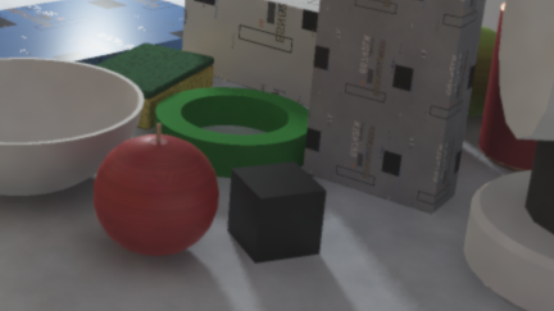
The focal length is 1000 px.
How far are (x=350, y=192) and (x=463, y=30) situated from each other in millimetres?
130

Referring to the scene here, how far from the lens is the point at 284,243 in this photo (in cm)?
56.3

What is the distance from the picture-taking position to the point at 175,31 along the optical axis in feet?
2.976

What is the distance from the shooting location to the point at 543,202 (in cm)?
55.1

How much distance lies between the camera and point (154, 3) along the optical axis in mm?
992

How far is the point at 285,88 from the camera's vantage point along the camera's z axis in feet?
2.636

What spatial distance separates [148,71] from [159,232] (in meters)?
0.251

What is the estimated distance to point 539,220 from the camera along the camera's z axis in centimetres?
55.6

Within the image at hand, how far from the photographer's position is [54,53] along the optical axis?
82.3 centimetres

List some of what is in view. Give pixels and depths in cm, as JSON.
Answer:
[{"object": "bowl", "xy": [18, 115], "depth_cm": 68.2}, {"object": "box", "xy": [254, 31], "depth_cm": 80.5}, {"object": "cube", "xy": [276, 211], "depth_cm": 55.2}]

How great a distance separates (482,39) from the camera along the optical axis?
770mm

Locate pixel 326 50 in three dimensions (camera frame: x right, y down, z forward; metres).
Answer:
(0.031, -0.067, 0.639)

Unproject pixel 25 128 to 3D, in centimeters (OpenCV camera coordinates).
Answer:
(-17.4, -1.8, 67.9)
